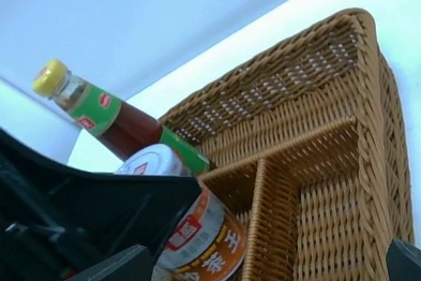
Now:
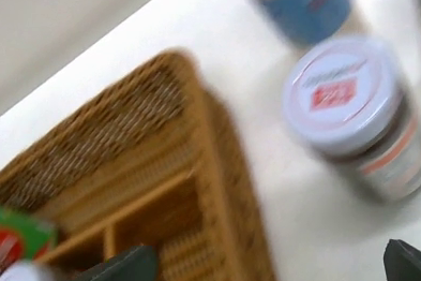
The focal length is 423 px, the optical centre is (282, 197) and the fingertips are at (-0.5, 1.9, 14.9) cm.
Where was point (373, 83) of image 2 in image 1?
out of view
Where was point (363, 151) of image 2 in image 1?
out of view
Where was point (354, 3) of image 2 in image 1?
out of view
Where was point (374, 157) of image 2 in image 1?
out of view
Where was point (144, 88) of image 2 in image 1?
[316, 44]
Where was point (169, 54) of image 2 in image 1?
[348, 13]
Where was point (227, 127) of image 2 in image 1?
[391, 88]
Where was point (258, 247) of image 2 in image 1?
[402, 204]
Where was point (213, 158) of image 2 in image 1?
[377, 107]
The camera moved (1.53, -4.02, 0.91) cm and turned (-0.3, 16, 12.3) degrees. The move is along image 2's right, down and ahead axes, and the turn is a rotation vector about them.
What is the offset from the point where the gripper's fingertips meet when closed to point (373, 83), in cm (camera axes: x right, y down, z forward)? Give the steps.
Match in image 1: out of view, so can't triangulate
Estimated depth ~ 19.7 cm
Right of the camera = (x - centre x) * depth / focal length = (373 - 282) * 19.7 / 423 = 4.2 cm
Down from the camera = (y - centre y) * depth / focal length = (83 - 197) * 19.7 / 423 = -5.3 cm
From the fingertips = (right, down, depth) - fingertips = (4.2, -5.3, 19.7) - (-0.5, 1.9, 14.9) = (4.7, -7.2, 4.8) cm
Between the fingers? no
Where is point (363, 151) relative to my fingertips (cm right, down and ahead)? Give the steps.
Match in image 1: out of view, so can't triangulate
Estimated depth ~ 21.0 cm
Right of the camera = (x - centre x) * depth / focal length = (363 - 282) * 21.0 / 423 = 4.0 cm
Down from the camera = (y - centre y) * depth / focal length = (151 - 197) * 21.0 / 423 = -2.3 cm
From the fingertips = (right, down, depth) - fingertips = (4.0, -2.3, 21.0) - (-0.5, 1.9, 14.9) = (4.5, -4.2, 6.1) cm
Between the fingers? no
